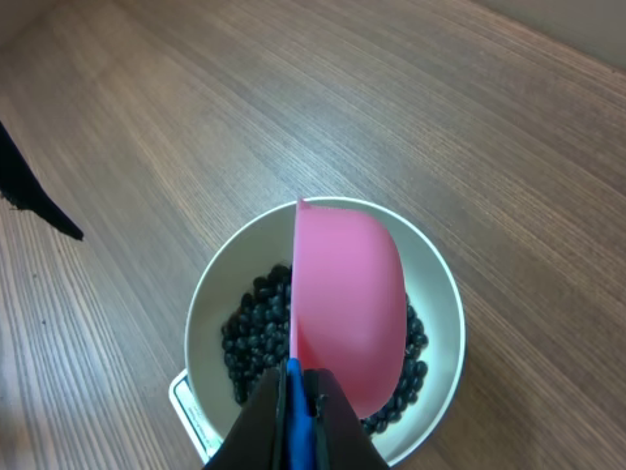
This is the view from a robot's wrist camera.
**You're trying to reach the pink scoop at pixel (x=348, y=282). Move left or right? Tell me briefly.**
Right!

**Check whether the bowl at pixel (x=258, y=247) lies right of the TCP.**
nope

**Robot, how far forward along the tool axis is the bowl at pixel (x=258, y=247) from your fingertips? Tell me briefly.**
Something like 0.201 meters.

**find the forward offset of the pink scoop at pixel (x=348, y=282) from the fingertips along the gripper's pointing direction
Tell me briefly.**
Roughly 0.035 meters.

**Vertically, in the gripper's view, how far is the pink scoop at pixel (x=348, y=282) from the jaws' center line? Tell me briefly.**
Estimate: 0.007 meters up.

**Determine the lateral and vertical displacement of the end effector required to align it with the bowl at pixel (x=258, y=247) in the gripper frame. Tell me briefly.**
The gripper should go 0.030 meters left and 0.064 meters down.

